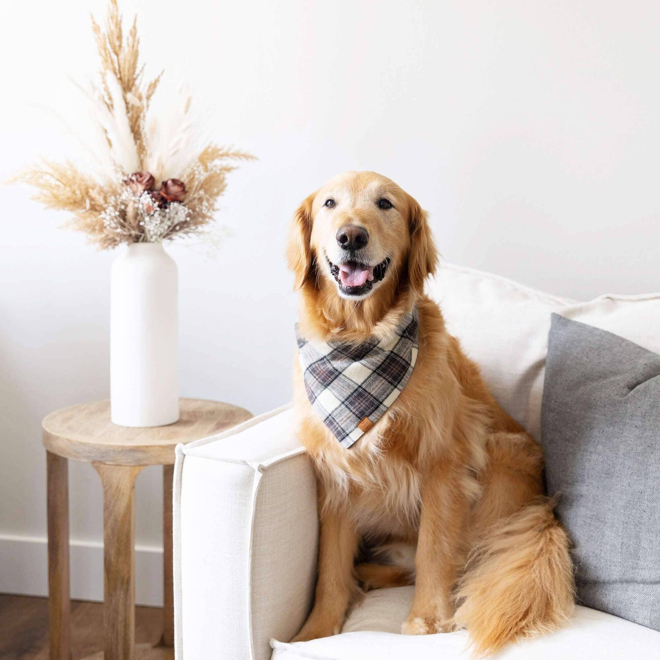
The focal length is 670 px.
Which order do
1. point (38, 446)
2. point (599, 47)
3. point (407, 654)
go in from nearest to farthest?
point (407, 654) → point (599, 47) → point (38, 446)

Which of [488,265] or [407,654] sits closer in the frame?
[407,654]

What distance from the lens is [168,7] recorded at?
2.18m

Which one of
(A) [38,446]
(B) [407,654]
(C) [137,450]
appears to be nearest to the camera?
(B) [407,654]

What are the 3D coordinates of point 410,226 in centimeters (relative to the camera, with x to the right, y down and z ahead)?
(18, -23, 152)

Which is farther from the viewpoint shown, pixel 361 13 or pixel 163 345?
pixel 361 13

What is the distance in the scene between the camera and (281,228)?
7.35 ft

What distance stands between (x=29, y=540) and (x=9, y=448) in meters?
0.34

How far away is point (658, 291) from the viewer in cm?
211

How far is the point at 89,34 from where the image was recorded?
2.22 m

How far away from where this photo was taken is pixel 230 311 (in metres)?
2.29

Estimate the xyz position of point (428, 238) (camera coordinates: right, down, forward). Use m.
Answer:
(0.22, -0.20, 1.50)

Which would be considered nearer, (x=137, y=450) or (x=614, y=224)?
(x=137, y=450)

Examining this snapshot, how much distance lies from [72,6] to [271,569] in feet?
6.37

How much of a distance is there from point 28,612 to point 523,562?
181cm

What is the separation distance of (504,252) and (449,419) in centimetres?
90

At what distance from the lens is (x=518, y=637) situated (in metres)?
1.14

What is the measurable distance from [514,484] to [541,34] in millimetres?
1367

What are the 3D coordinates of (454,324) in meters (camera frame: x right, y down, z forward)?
(0.32, -0.02, 1.76)

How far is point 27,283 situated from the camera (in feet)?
7.65

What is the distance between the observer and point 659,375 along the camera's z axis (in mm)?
1359

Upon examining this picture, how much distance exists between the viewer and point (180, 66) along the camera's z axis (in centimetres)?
220

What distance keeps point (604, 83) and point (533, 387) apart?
100cm
